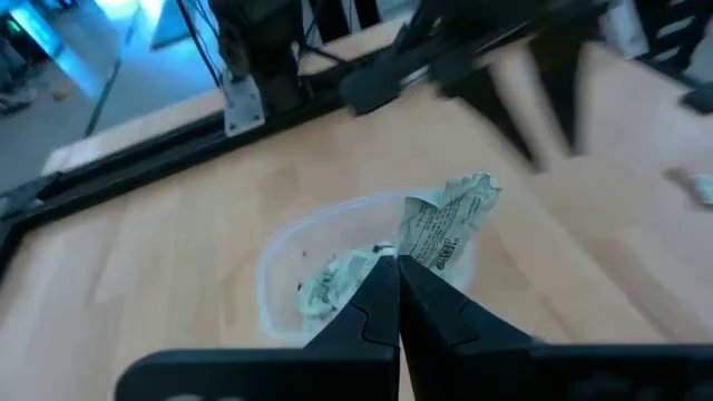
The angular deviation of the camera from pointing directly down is 42°.
